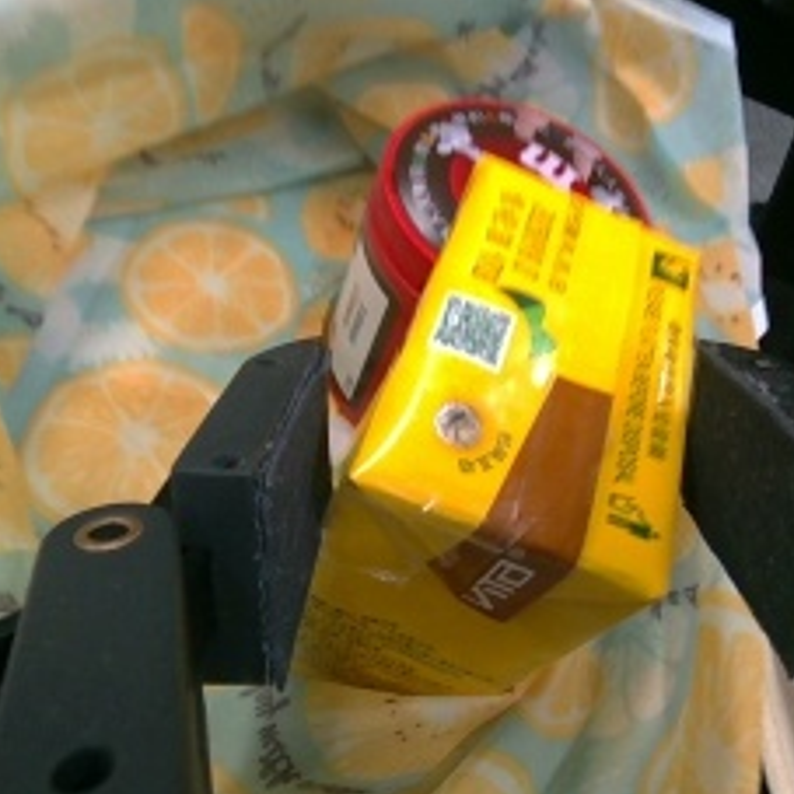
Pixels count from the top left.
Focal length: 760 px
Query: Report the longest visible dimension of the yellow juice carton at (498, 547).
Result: 83 millimeters
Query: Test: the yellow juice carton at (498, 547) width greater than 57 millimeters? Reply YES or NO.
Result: NO
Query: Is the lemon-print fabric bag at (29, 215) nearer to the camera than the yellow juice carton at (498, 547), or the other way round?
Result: the yellow juice carton
